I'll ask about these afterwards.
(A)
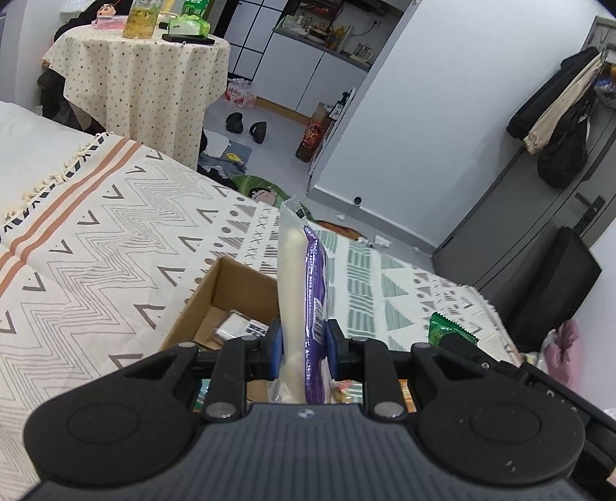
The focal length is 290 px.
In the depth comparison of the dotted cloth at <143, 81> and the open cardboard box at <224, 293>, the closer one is the open cardboard box.
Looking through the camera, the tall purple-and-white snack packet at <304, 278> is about 13.7 cm away.
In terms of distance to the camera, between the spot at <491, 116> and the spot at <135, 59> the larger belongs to the spot at <491, 116>.
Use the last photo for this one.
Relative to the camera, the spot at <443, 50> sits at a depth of 95.9 cm.
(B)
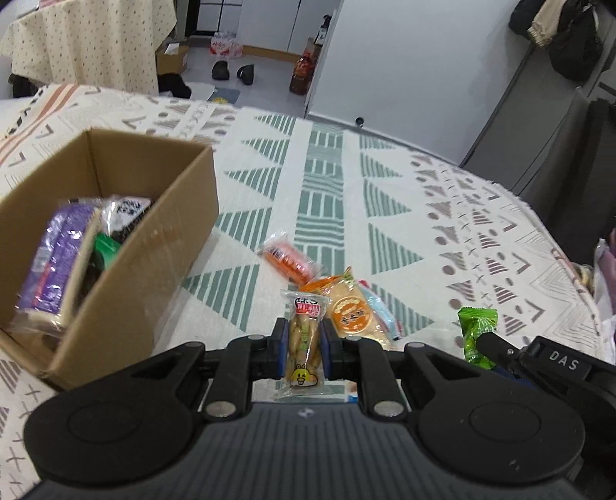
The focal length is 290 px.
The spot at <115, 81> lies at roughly 51.6 cm from the camera.
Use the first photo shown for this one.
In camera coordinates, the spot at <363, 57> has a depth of 219.5 cm.
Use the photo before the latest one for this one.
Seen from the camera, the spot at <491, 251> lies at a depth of 125.9 cm.
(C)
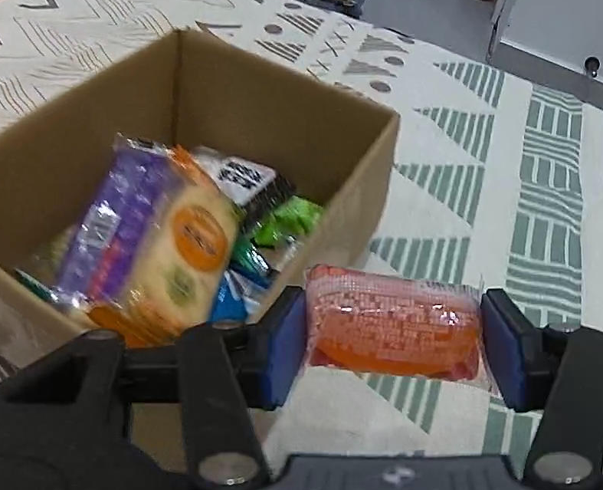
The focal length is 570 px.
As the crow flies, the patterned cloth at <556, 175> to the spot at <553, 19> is 108.5 cm.
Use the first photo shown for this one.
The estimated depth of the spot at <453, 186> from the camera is 144.0 cm.
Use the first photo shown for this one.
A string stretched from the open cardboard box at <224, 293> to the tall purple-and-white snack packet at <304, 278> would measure 26.5 cm.
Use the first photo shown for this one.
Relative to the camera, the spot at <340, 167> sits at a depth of 147.7 cm.
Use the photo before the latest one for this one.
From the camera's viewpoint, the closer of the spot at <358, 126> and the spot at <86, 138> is the spot at <86, 138>.
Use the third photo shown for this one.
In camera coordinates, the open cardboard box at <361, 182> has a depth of 25.7 cm.
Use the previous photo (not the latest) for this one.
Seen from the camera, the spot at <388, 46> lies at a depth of 98.7 cm.
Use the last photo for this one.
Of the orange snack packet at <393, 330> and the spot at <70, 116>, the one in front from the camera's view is the orange snack packet at <393, 330>.
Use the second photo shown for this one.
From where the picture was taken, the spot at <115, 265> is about 11.6 cm away.
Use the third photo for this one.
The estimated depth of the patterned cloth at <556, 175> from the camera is 43.1 cm.
